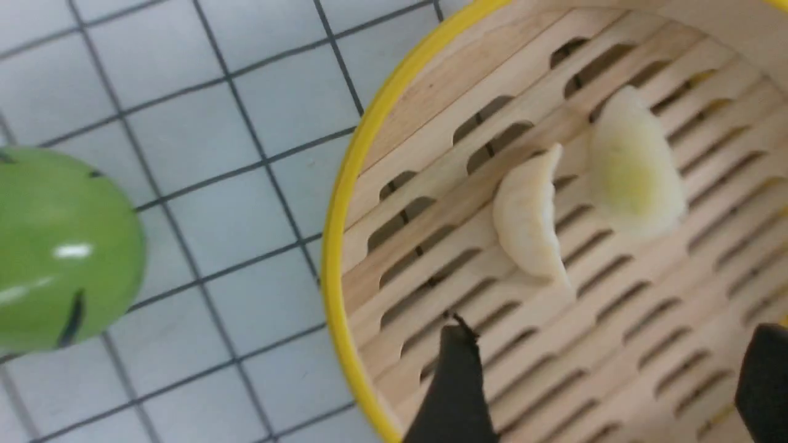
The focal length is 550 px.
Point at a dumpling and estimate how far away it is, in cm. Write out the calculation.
Pixel: (524, 208)
Edge pixels: (526, 161), (532, 276)
Span in the image = sqrt((532 - 526)**2 + (276 - 161)**2) = 115 px
Real span ~ 4.9 cm
Depth = focal length * real span / span in the image = 550 * 4.9 / 115 = 23.4 cm
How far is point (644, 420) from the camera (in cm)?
24.1
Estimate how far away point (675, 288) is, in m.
0.242
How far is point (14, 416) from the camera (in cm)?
24.9
